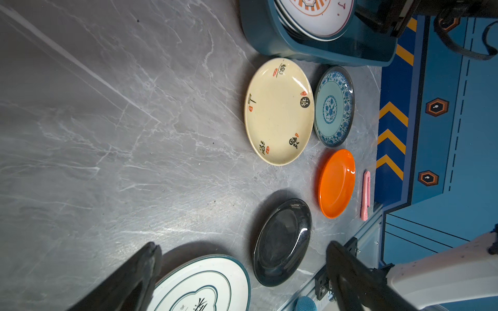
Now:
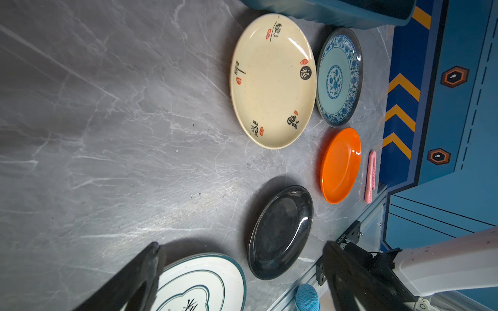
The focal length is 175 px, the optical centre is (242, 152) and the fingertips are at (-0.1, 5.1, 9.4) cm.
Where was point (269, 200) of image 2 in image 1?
[272, 211]
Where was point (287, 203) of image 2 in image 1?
[287, 218]
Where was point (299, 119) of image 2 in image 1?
[299, 141]
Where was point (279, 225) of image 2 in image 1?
[281, 235]
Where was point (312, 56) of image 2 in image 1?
[310, 89]
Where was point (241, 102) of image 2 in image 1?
[252, 125]
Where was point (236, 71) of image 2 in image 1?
[249, 101]
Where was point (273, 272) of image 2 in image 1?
[275, 279]
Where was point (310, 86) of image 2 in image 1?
[308, 113]
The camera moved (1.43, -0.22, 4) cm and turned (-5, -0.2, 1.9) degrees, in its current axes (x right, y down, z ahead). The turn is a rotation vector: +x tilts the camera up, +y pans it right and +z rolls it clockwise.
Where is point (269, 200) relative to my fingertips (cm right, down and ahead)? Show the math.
Same point in image 1: (272, 211)
Lens distortion: small
Without the rotation = (272, 211) rotated by (5, 0.2, -1.9) degrees = (274, 193)
Parallax in y = 193 - 200 = -7 px, too small to triangulate
Depth ≈ 25.2 cm
Right of the camera ≈ 3.9 cm
Down from the camera ≈ 6.5 cm
Offset = (right, down, depth) - fingertips = (3.9, 6.5, 25.2) - (-0.1, 5.1, 9.4) = (4.0, 1.4, 15.8) cm
Would closing now pinch that exact spot? no
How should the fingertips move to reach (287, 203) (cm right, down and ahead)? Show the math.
Same point in image 1: (287, 218)
Lens distortion: small
Without the rotation = (287, 218) rotated by (5, 0.2, -1.9) degrees = (288, 200)
Parallax in y = 200 - 203 = -3 px, too small to triangulate
Depth ≈ 28.4 cm
Right of the camera ≈ 7.3 cm
Down from the camera ≈ 7.8 cm
Offset = (right, down, depth) - fingertips = (7.3, 7.8, 28.4) - (-0.1, 5.1, 9.4) = (7.4, 2.7, 19.0) cm
Would closing now pinch that exact spot? no
